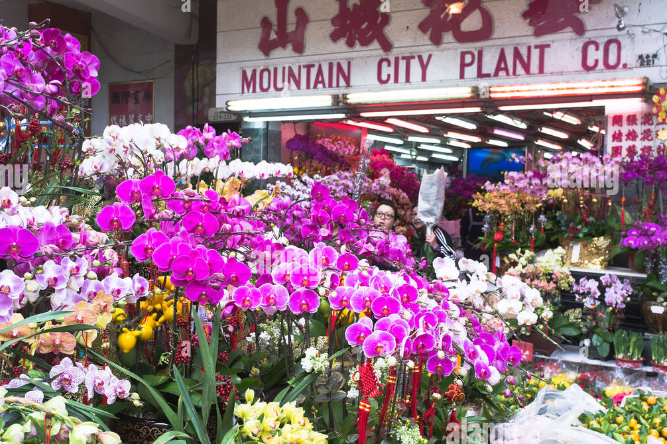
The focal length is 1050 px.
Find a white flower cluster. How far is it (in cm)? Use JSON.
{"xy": [231, 168], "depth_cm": 388.7}
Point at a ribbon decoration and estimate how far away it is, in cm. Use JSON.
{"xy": [363, 410], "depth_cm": 318.3}
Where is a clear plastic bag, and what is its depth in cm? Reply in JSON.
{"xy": [542, 419], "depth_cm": 366.3}
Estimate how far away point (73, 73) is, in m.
3.579
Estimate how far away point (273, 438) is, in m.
2.962
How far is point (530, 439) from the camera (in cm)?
357.5
